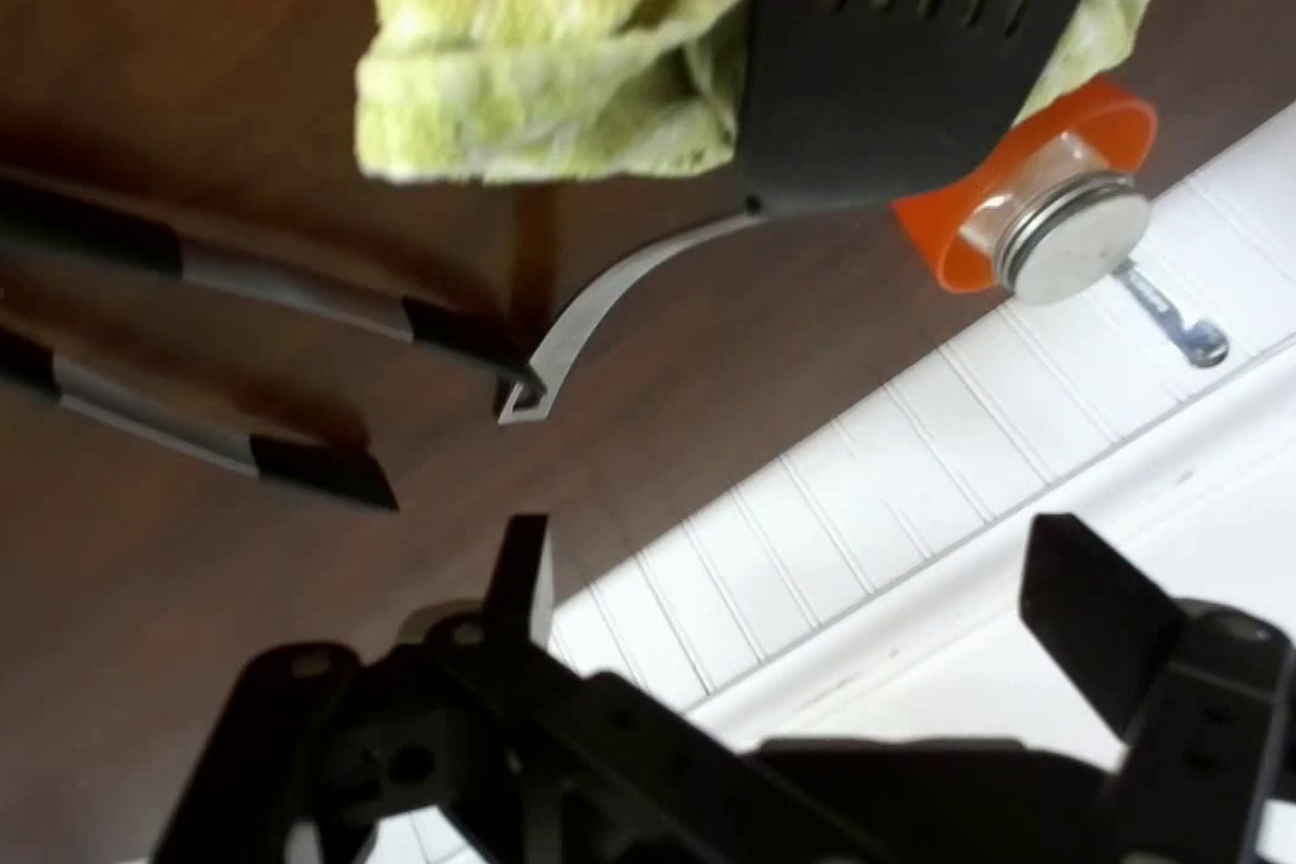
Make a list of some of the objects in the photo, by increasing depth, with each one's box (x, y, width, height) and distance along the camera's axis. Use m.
clear jar: [959, 131, 151, 129]; 0.247 m
white round object: [1000, 174, 152, 130]; 0.249 m
orange cup: [893, 76, 265, 217]; 0.254 m

